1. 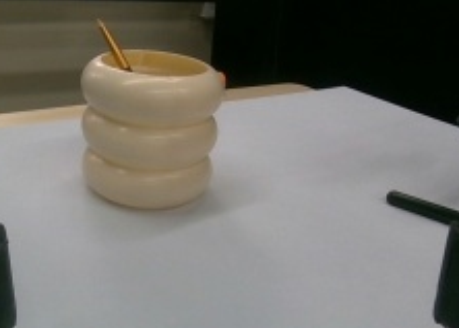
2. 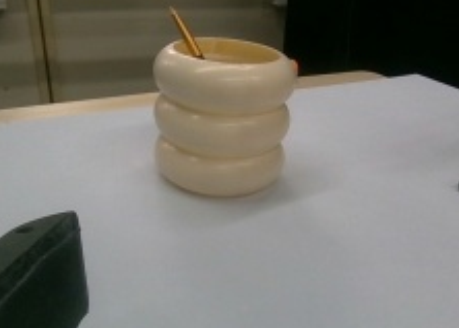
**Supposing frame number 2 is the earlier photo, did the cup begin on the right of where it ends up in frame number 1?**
Yes

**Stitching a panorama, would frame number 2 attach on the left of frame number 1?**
Yes

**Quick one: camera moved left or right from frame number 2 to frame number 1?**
Right

